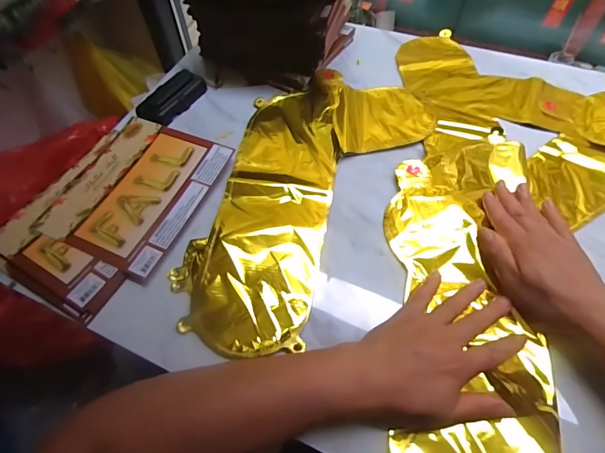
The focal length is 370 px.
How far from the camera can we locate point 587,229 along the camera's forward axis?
40.9 centimetres

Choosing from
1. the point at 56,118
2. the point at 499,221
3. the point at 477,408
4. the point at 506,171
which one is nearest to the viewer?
the point at 477,408

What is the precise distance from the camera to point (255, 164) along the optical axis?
0.455 meters

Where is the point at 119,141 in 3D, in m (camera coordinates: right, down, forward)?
(-0.243, -0.113, 0.476)

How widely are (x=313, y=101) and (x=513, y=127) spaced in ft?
0.850

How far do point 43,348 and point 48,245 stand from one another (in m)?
0.629

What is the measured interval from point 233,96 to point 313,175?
19.8cm

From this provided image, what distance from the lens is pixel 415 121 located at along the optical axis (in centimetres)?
49.1

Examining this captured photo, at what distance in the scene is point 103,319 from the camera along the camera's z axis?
360mm

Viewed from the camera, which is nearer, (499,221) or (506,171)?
(499,221)

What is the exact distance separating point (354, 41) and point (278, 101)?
19.0 cm

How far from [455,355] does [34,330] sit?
3.104ft

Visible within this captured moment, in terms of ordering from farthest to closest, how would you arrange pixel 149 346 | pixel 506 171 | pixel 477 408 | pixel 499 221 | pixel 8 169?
pixel 8 169
pixel 506 171
pixel 499 221
pixel 149 346
pixel 477 408

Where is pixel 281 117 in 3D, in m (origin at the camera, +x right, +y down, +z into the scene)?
(-0.030, -0.149, 0.499)

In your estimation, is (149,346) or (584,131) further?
(584,131)

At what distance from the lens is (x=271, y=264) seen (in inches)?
15.15

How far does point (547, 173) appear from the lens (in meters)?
0.446

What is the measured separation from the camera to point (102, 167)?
45.4 centimetres

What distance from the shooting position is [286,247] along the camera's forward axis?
39.5 centimetres

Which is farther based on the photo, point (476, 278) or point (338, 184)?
point (338, 184)

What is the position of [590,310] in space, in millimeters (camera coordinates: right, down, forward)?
(235, 69, 313)

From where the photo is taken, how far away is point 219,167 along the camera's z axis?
1.474 feet

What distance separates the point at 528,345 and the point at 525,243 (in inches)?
3.72
